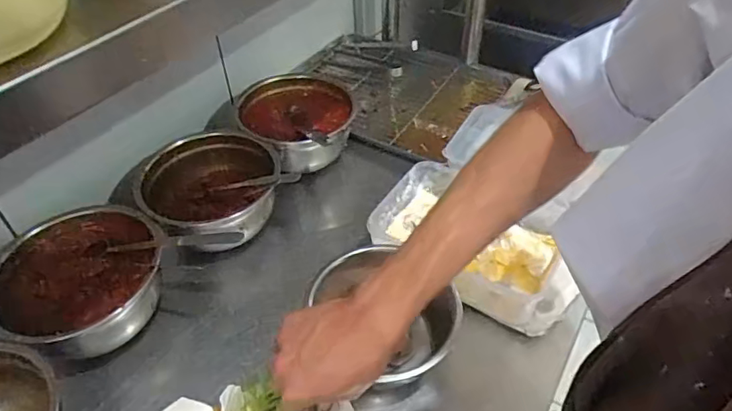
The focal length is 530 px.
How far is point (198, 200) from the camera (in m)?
0.708
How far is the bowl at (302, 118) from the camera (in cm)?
87.6
